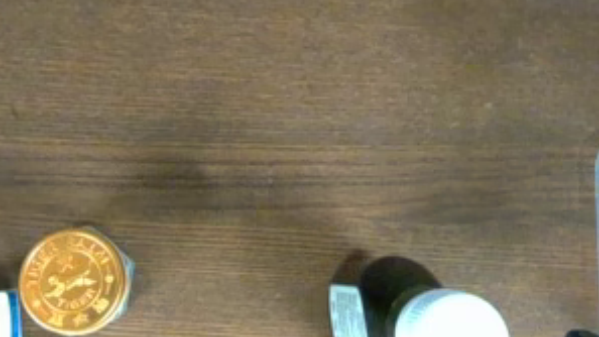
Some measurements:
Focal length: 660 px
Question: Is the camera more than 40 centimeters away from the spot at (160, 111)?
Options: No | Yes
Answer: No

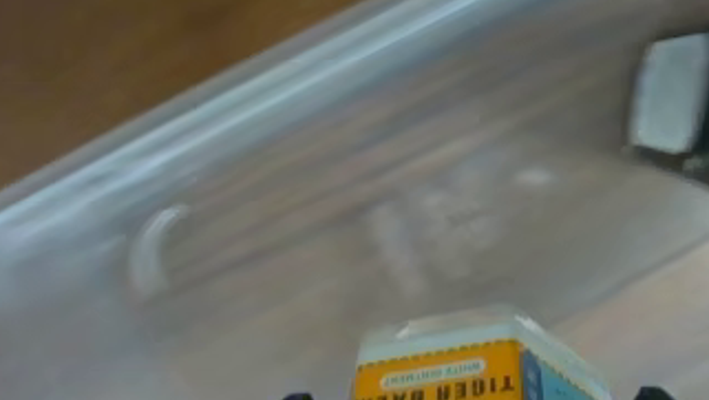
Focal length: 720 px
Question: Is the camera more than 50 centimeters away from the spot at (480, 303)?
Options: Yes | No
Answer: No

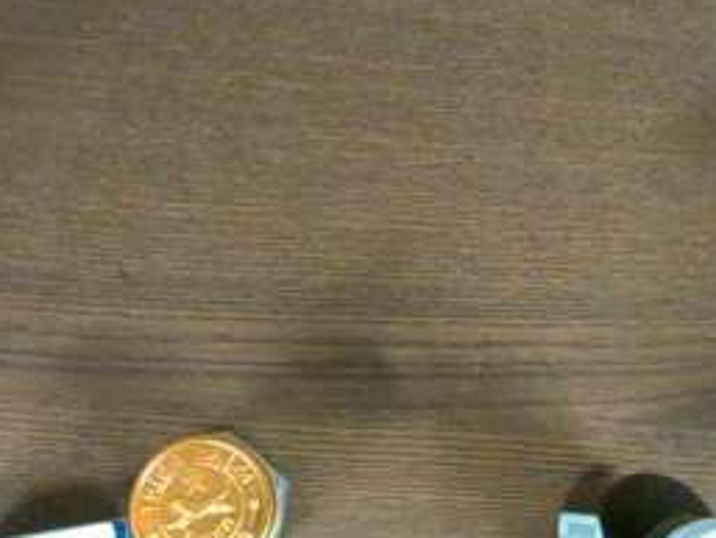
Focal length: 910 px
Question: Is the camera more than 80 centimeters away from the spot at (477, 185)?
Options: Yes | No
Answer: No

